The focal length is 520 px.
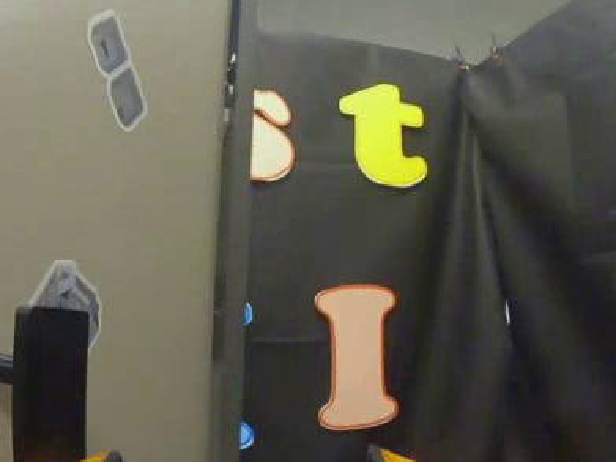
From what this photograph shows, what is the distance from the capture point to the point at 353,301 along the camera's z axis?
3.157 ft

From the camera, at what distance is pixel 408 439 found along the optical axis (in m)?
0.93

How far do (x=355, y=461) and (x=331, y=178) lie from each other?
639 mm

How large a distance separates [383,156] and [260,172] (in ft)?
0.92

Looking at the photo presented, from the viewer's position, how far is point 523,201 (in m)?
0.94

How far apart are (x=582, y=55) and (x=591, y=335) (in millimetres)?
568

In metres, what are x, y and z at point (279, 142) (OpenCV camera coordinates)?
(-0.055, -0.205, 1.018)

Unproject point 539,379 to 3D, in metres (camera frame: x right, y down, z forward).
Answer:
(0.438, 0.302, 0.831)

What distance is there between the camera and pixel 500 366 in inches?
36.89

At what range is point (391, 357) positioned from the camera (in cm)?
95.7

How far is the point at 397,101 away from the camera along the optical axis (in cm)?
114.2

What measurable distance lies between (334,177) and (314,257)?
199 millimetres

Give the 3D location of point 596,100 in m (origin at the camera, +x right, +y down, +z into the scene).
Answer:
(0.519, -0.262, 0.766)

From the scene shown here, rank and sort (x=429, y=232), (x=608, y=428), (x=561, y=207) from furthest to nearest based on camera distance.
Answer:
(x=429, y=232), (x=561, y=207), (x=608, y=428)

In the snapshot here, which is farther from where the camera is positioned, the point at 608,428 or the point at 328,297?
the point at 328,297

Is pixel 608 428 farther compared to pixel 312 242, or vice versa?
pixel 312 242

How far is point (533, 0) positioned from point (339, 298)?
1.07m

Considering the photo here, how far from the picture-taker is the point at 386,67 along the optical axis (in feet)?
3.85

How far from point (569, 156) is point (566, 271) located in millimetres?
232

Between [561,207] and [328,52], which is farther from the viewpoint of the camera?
[328,52]

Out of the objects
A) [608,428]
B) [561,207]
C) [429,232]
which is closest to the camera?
[608,428]

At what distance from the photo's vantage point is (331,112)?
1.08 metres

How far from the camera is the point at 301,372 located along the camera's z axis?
35.22 inches
